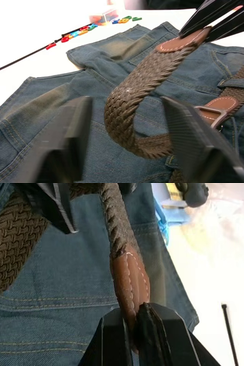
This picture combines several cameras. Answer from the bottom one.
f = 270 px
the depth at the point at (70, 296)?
Seen from the camera, the point at (70, 296) lies at a depth of 0.268 m.

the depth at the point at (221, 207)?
Seen from the camera, the point at (221, 207) lies at a depth of 0.621 m.

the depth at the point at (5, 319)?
Seen from the camera, the point at (5, 319) lies at a depth of 0.198 m.

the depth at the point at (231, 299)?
Seen from the camera, the point at (231, 299) lies at a depth of 0.658 m.

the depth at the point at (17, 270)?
Seen from the camera, the point at (17, 270) lies at a depth of 0.160 m.

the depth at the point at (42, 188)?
Seen from the camera, the point at (42, 188) lies at a depth of 0.107 m.

